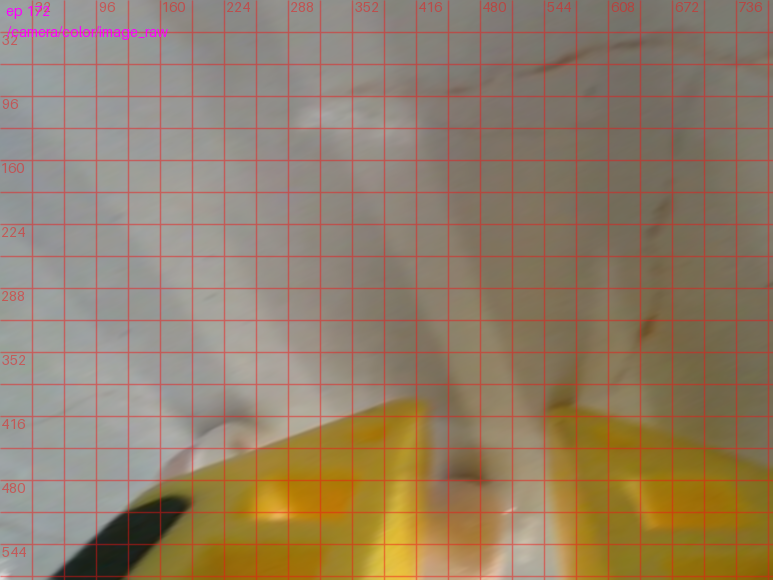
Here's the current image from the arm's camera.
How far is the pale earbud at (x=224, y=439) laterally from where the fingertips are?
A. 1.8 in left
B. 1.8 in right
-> A. 1.8 in left
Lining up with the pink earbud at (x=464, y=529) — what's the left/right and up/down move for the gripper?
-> 0.2 in left, 0.5 in down.
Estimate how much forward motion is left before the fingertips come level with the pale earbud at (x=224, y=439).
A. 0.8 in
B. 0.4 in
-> B. 0.4 in
